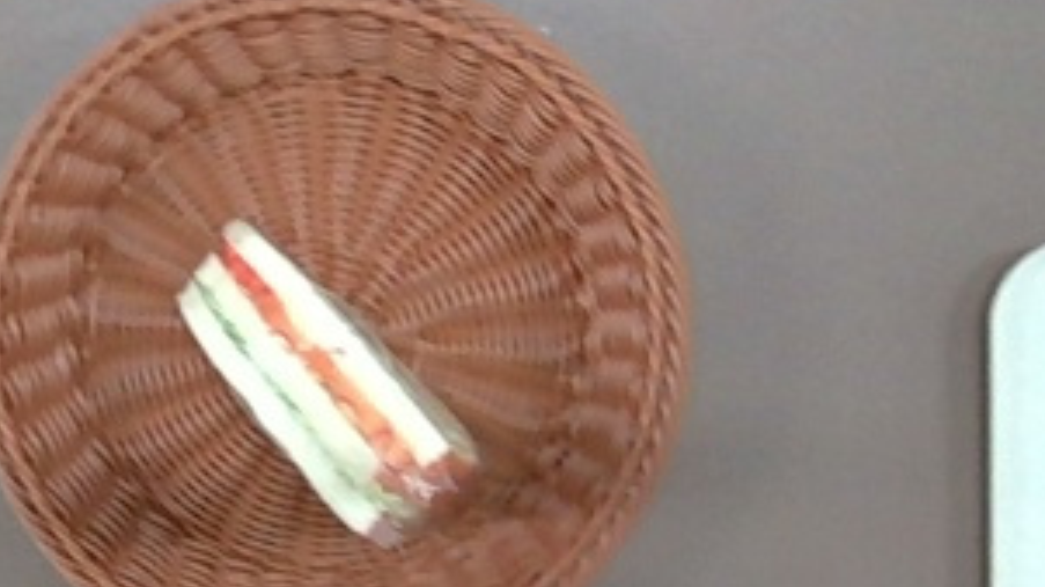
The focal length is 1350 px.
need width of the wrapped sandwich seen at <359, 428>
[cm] About 5.4 cm
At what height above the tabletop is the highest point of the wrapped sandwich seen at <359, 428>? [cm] About 12.8 cm
